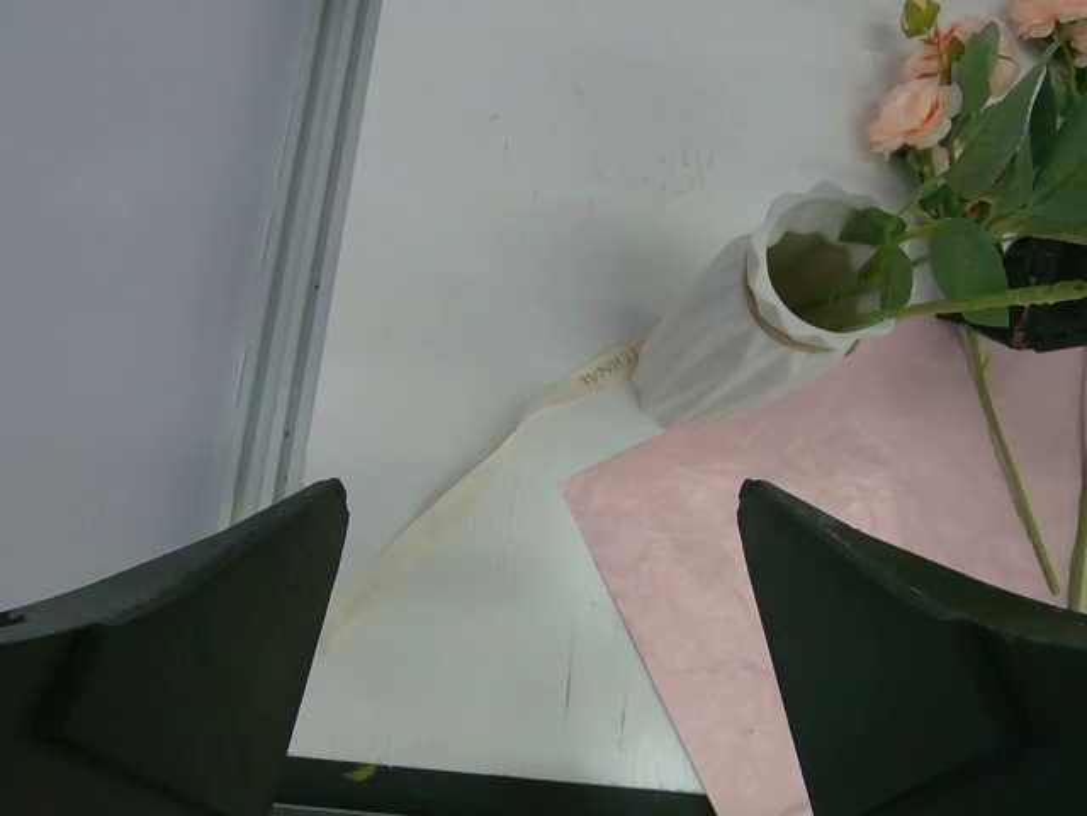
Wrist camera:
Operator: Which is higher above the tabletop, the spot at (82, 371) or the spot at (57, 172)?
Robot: The spot at (57, 172)
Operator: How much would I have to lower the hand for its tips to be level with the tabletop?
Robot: 33.9 centimeters
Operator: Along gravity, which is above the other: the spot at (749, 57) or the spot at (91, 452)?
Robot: The spot at (91, 452)
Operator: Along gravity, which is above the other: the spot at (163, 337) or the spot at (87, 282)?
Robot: The spot at (87, 282)
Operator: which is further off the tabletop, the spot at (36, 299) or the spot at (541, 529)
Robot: The spot at (36, 299)
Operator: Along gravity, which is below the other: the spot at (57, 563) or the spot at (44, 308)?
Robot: The spot at (57, 563)
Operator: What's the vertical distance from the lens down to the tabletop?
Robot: 48.9 centimeters
